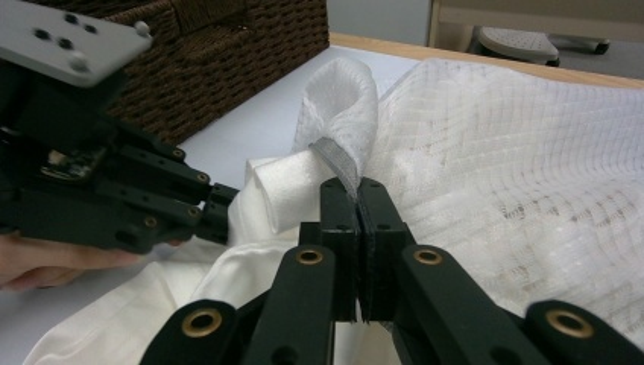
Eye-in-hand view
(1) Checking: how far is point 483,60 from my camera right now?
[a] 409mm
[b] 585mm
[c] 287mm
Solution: [a] 409mm
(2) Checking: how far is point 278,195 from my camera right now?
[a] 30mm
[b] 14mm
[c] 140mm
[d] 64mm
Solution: [c] 140mm
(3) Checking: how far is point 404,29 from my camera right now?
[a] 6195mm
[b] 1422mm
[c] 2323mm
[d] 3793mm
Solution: [b] 1422mm
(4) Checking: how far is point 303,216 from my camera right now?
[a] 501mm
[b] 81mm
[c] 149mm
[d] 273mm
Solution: [c] 149mm
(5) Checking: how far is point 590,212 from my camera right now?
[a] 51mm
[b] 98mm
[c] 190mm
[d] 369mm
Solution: [c] 190mm
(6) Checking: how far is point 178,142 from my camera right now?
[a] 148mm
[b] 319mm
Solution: [b] 319mm
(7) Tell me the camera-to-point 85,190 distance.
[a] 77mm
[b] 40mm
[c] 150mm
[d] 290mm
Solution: [c] 150mm
